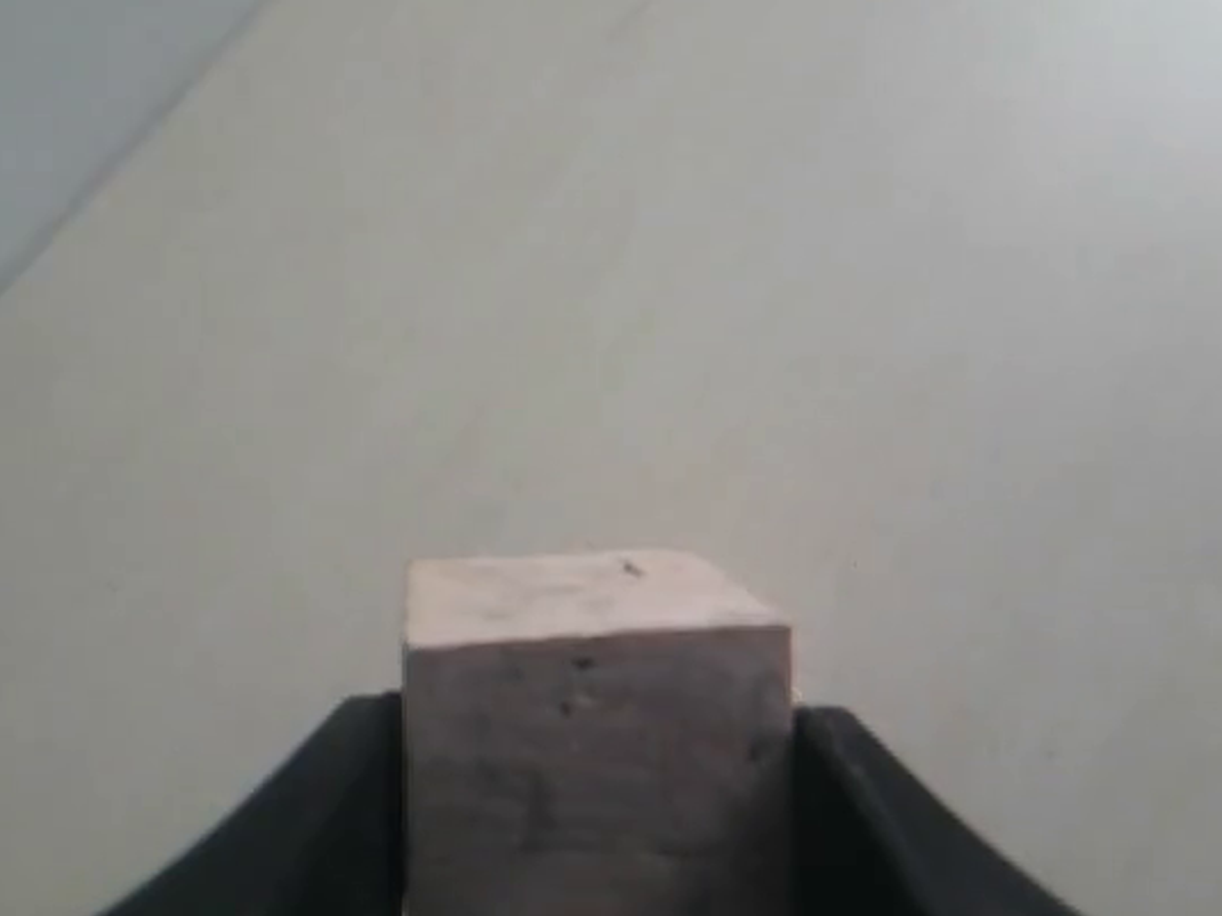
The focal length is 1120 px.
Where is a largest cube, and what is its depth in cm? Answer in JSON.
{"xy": [597, 706], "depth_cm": 10.8}
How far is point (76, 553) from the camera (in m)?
0.446
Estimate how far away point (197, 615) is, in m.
0.438
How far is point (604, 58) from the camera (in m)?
0.503
